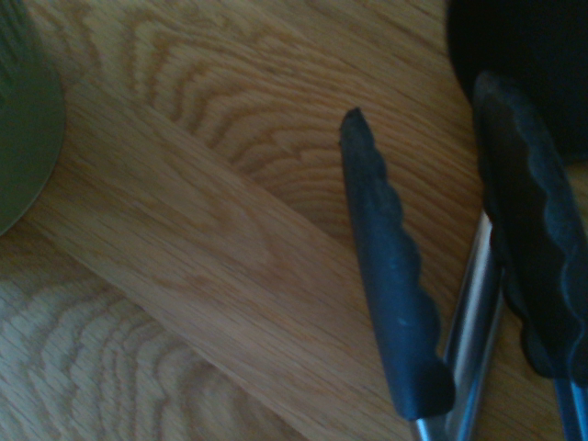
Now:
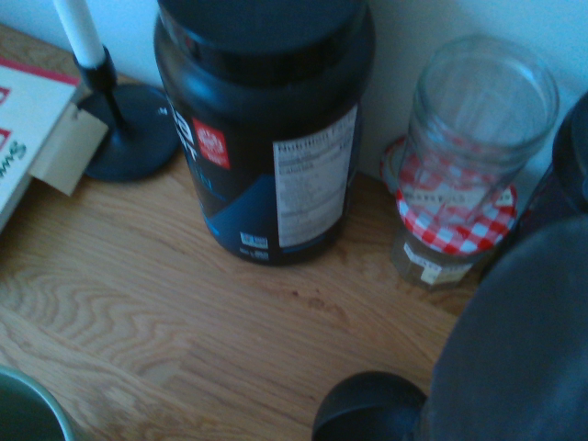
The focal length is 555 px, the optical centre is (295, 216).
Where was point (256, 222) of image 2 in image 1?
out of view
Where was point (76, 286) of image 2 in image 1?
out of view
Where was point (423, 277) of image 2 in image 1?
out of view
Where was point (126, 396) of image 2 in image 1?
out of view
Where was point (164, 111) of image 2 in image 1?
out of view
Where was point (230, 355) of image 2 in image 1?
out of view
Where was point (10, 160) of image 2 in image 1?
out of view
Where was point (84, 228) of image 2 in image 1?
out of view
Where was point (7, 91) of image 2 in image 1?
out of view
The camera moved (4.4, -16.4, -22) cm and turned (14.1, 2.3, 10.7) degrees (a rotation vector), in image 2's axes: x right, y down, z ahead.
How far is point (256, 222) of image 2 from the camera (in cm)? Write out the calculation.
Match in image 1: out of view, so can't triangulate
Depth by eye ≈ 39.6 cm
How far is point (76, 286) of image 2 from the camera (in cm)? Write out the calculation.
Match in image 1: out of view, so can't triangulate
Depth by eye ≈ 46.2 cm
